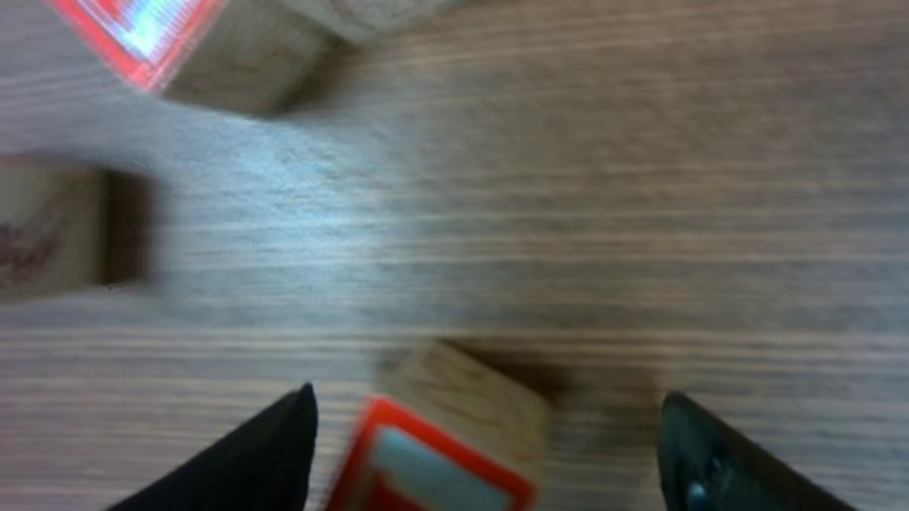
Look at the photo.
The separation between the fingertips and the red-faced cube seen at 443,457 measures 2.0 cm.
